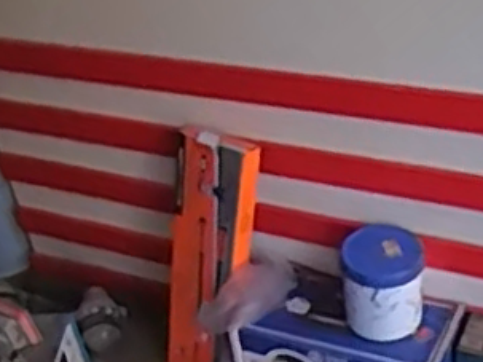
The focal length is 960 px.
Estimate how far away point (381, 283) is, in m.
1.365
